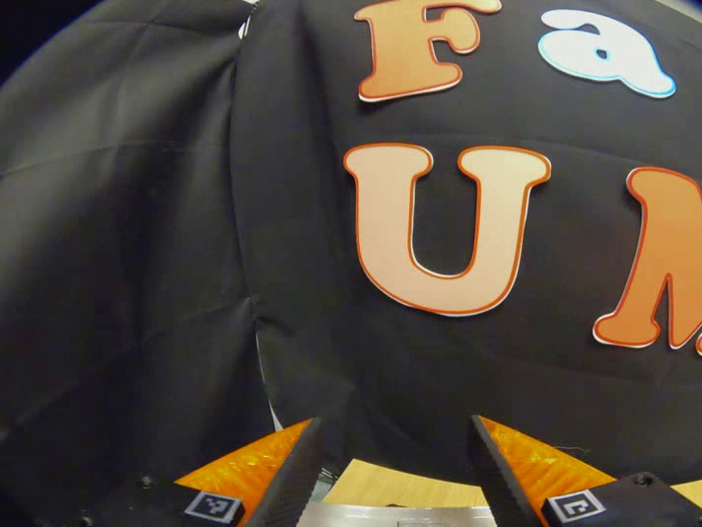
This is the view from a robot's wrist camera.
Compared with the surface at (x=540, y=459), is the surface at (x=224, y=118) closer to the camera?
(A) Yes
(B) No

(B) No

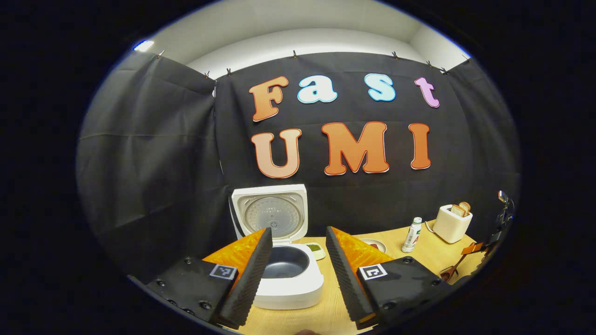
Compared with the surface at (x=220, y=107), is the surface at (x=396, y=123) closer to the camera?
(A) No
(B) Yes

(B) Yes

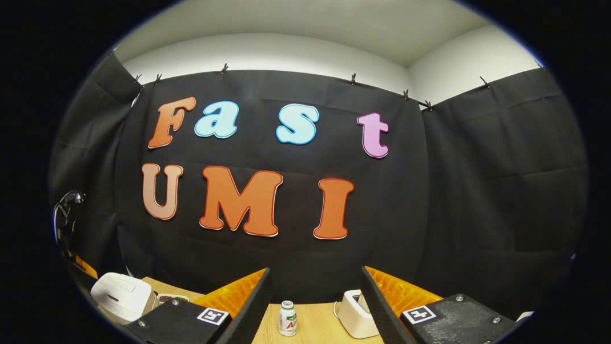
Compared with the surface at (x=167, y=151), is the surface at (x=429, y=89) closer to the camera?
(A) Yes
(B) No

(B) No

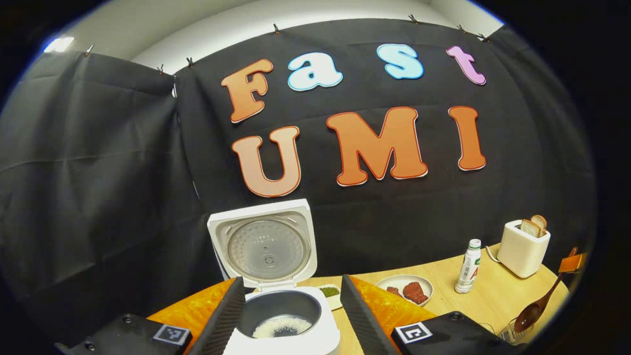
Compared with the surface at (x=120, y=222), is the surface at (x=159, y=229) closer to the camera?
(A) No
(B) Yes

(A) No

